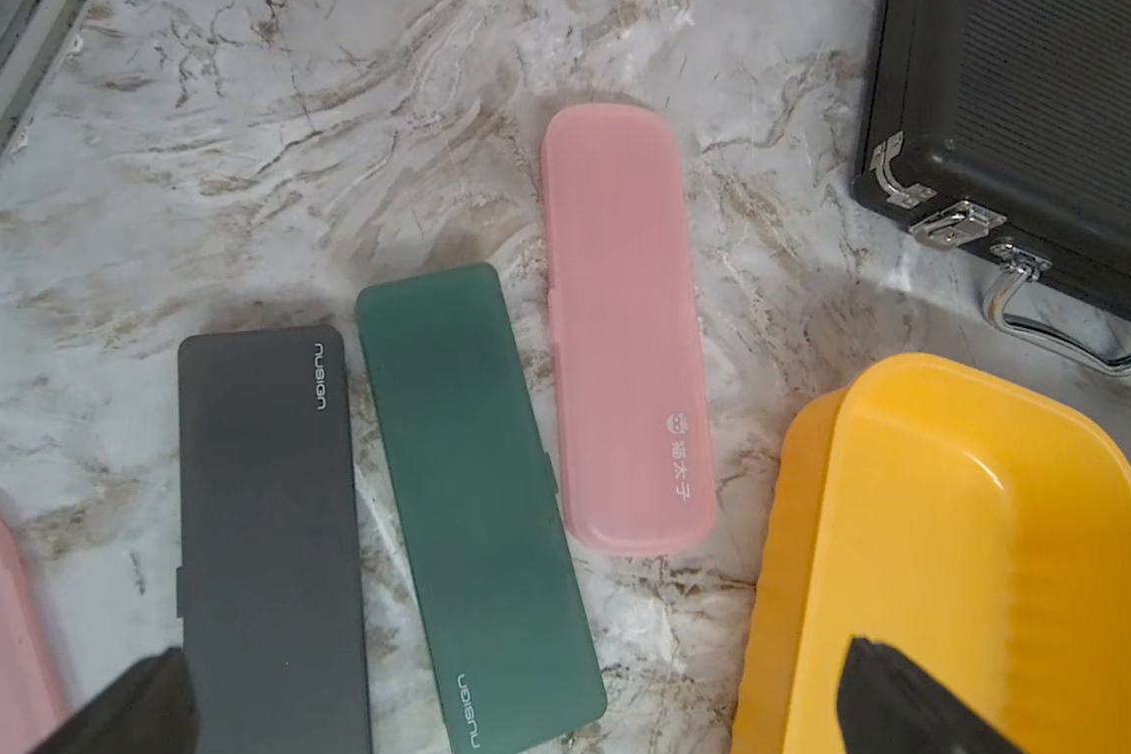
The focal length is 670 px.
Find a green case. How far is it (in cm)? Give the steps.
Position in the image: (472, 473)
Endpoints: (403, 533), (556, 497)
Size in the image = sqrt((556 - 403)^2 + (533 - 497)^2) = 157 px
Actual size: about 6.9 cm
Distance = focal length * actual size / size in the image = 670 * 6.9 / 157 = 29.4 cm
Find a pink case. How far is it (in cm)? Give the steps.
Position in the image: (631, 386)
Endpoints: (603, 104), (643, 556)
Size in the image = sqrt((643 - 603)^2 + (556 - 104)^2) = 454 px
Actual size: about 21.6 cm
Distance = focal length * actual size / size in the image = 670 * 21.6 / 454 = 31.9 cm
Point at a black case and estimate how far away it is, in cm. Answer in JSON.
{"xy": [1114, 121], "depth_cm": 36.9}
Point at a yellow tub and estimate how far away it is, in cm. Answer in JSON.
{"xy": [961, 523], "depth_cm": 36.2}
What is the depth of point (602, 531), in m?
0.311
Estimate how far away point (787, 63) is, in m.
0.413
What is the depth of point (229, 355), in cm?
28.6
